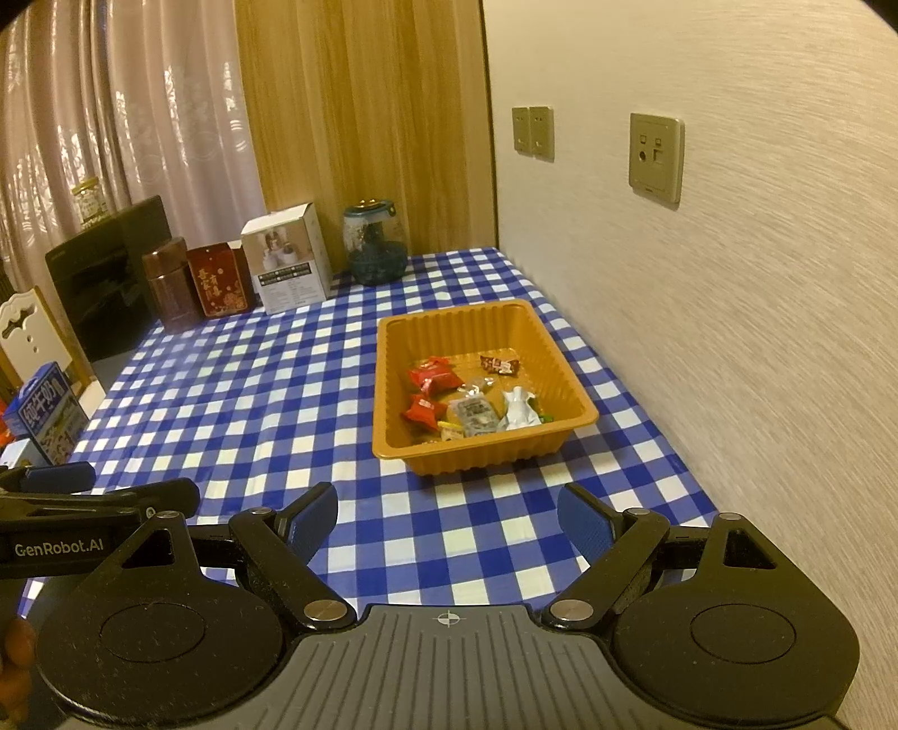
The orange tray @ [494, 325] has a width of 21.4cm.
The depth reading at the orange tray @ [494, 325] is 59.1cm.
